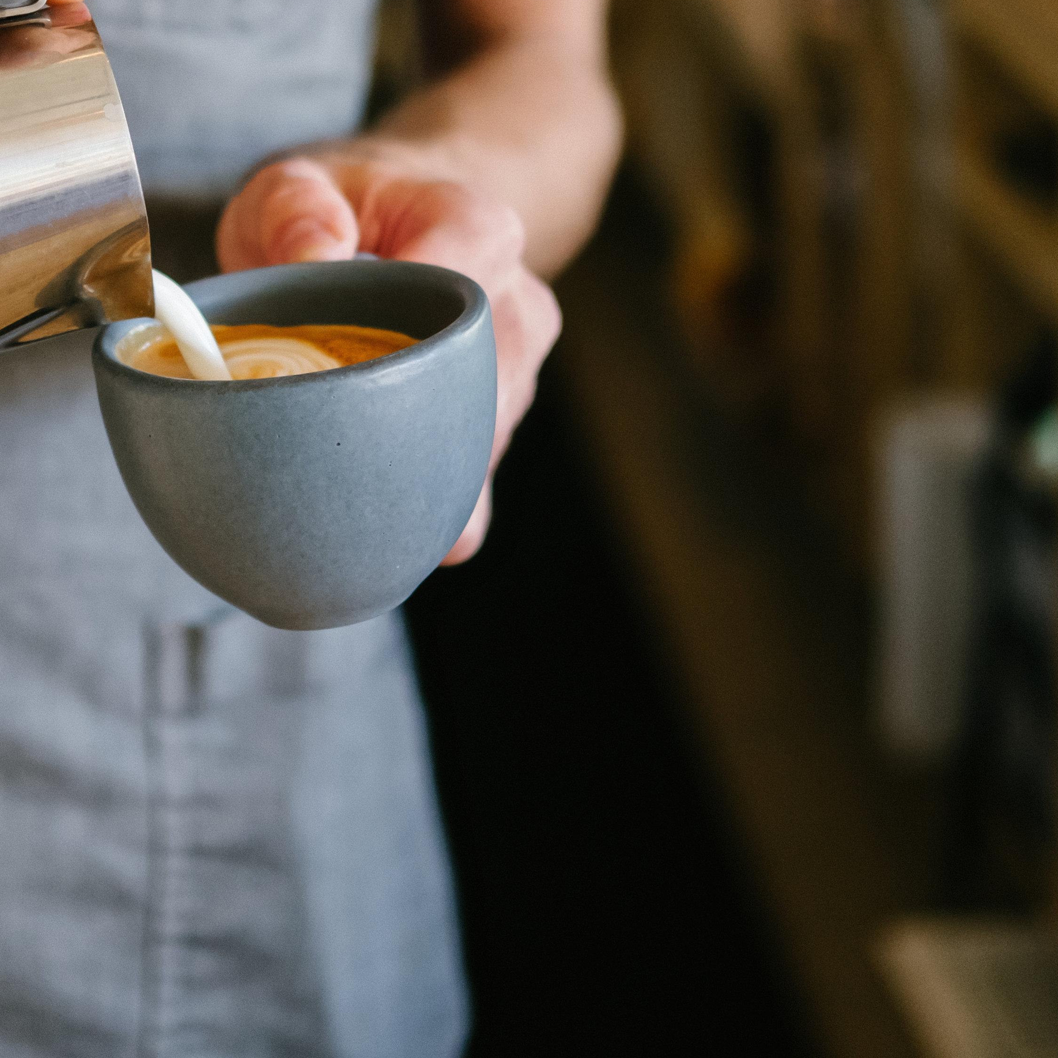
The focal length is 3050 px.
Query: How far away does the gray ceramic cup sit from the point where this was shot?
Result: ~70.4cm
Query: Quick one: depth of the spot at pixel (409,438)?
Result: ~71.2cm
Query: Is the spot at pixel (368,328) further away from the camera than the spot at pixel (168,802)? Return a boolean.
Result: False
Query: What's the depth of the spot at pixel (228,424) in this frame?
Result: ~70.3cm
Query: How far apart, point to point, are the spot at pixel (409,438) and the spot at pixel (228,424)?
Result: ~4.4cm
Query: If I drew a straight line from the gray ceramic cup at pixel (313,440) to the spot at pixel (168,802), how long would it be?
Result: ~23.7cm
